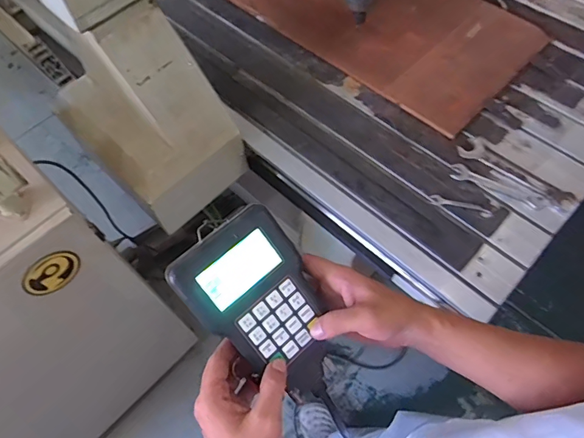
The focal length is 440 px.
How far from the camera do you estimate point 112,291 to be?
123.4cm

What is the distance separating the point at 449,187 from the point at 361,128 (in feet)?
0.790

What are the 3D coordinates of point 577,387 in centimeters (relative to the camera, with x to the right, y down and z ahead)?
(26.2, 15.5, 40.0)

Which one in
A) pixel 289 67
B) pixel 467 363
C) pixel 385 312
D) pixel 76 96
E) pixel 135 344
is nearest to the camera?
pixel 385 312

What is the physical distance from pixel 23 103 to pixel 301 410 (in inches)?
79.71

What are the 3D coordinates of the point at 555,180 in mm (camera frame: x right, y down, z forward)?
(558, -82, 925)

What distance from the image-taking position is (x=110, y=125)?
935 mm

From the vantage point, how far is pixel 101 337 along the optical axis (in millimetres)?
1213

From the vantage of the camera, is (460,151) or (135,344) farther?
(135,344)

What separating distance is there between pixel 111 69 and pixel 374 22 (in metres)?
0.701

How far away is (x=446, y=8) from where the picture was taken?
46.52 inches

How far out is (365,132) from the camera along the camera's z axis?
1.006m

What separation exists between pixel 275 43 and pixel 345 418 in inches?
45.38

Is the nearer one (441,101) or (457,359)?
(457,359)

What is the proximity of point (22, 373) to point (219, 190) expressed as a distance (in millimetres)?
667

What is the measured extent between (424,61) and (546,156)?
37.1 centimetres

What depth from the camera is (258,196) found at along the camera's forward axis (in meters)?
1.492

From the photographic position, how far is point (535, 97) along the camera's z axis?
103.9 cm

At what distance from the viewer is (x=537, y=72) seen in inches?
42.12

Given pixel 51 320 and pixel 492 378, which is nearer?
pixel 492 378

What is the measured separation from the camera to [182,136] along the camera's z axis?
36.70 inches

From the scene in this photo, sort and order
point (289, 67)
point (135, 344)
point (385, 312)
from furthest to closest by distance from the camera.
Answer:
1. point (135, 344)
2. point (289, 67)
3. point (385, 312)

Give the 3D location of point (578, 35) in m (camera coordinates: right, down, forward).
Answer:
(0.750, -0.480, 1.144)
